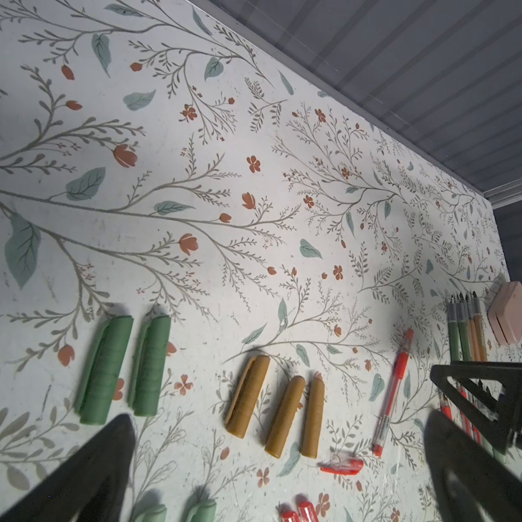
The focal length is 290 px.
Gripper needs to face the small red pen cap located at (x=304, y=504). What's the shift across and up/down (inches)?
0.9 inches right, 7.0 inches down
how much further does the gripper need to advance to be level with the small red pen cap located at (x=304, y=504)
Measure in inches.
2.5 inches
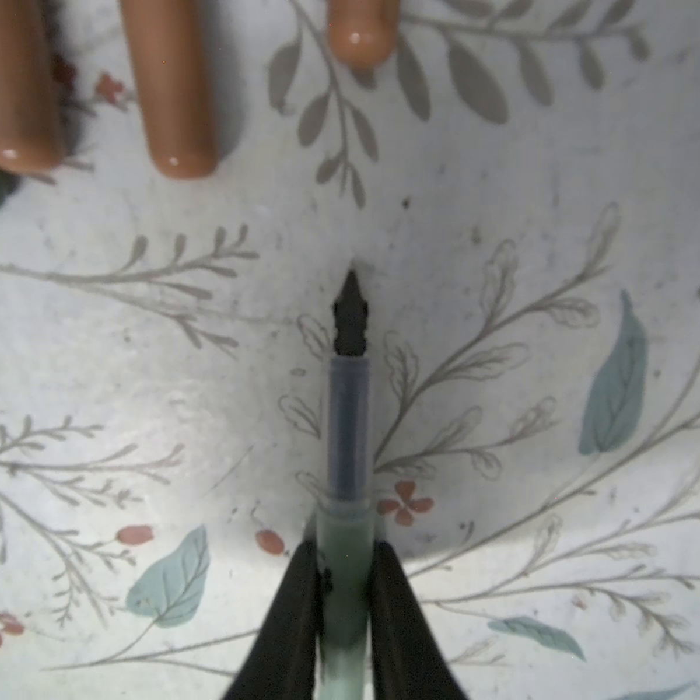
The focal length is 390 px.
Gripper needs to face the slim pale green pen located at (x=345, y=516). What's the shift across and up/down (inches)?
0.1 inches left, 0.9 inches up
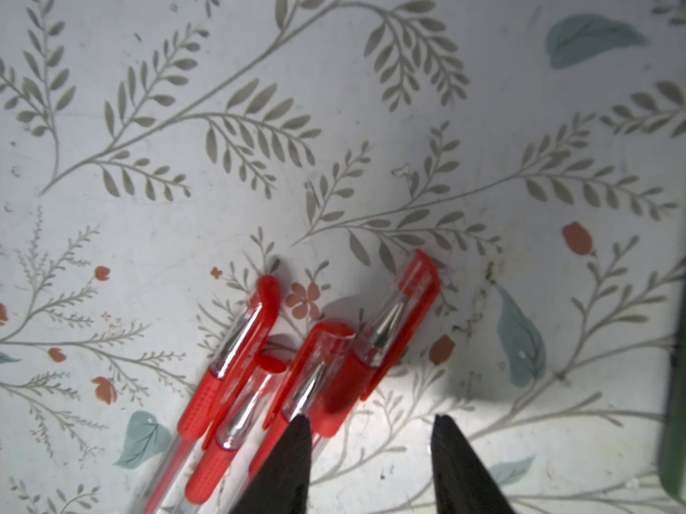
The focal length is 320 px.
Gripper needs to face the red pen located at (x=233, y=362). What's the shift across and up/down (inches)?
1.9 inches left, 0.5 inches up
